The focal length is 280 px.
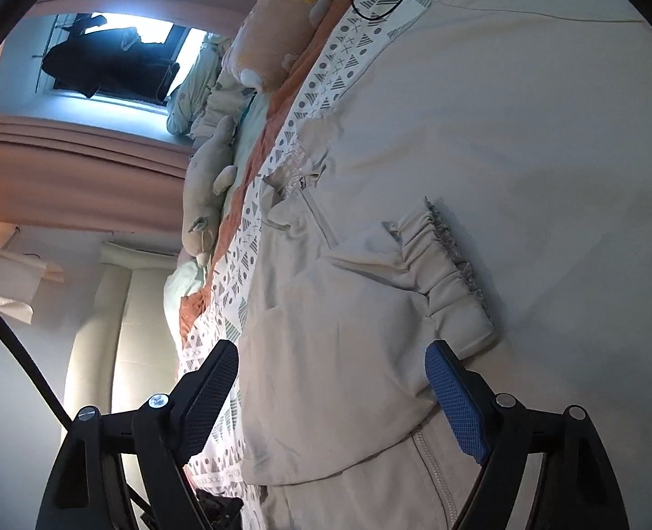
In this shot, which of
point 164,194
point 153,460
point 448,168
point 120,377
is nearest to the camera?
point 153,460

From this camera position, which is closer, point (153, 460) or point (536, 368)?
point (153, 460)

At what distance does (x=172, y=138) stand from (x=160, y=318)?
2.953 feet

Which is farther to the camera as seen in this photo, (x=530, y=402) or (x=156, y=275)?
(x=156, y=275)

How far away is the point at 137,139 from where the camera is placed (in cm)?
108.6

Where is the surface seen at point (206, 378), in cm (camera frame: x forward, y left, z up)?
(8.0, 3.7, -3.5)

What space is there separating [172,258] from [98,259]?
1.648 ft

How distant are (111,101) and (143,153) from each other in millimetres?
591

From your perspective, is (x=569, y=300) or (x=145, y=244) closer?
(x=569, y=300)

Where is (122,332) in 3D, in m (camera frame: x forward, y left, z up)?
(1.104, 0.962, -0.315)

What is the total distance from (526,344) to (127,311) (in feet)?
5.137

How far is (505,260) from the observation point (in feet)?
0.503

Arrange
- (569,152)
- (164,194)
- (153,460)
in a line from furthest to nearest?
(164,194)
(569,152)
(153,460)

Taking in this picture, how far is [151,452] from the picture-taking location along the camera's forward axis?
4.7 centimetres

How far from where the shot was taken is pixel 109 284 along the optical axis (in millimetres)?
1289

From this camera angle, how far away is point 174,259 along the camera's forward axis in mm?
1571

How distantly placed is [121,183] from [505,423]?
1.672 meters

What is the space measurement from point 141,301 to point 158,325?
205mm

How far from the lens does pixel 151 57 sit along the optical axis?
3.767ft

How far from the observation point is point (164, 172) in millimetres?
1243

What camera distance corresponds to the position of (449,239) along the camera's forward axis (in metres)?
0.180

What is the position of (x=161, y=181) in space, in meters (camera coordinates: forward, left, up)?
(1.274, 0.841, 0.426)

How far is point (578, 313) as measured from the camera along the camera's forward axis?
0.110 meters
